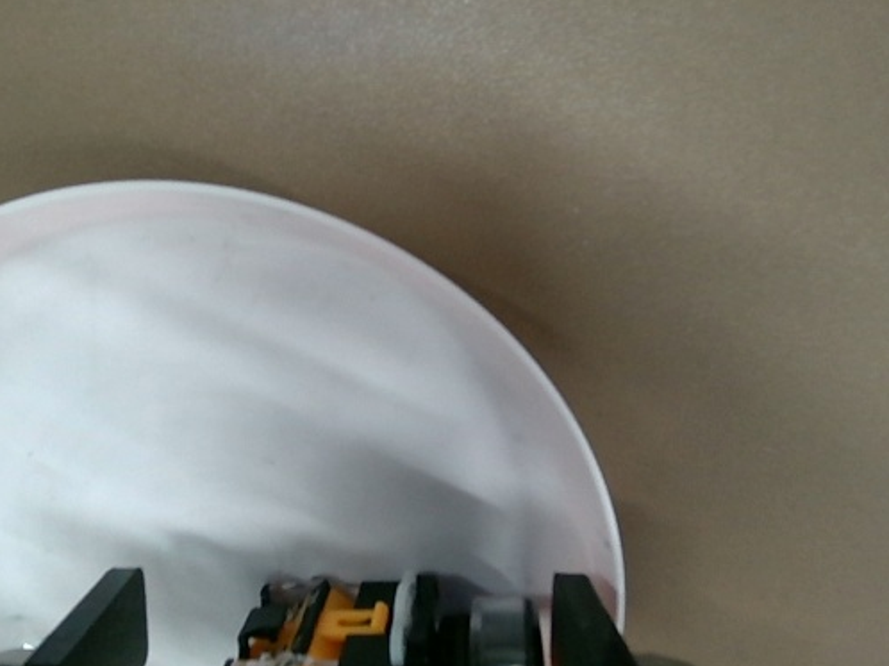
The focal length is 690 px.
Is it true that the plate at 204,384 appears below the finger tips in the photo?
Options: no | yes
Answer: no
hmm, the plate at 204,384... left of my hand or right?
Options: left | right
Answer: left
